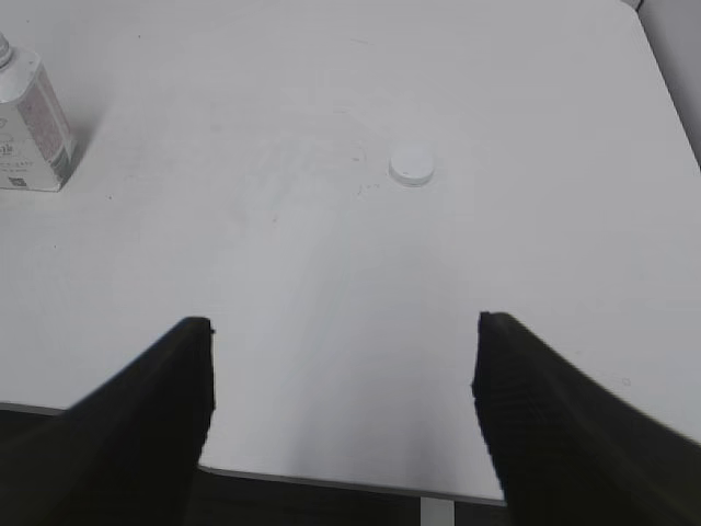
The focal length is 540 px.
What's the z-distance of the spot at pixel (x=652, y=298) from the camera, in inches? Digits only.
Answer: 16.5
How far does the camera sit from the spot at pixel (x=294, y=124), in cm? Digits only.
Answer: 50.0
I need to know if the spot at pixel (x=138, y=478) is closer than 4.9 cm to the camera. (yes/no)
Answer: No.
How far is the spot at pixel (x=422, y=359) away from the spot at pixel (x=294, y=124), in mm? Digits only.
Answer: 251
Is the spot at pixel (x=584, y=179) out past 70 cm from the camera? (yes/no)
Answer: No.
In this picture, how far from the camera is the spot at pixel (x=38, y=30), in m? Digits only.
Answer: 0.547
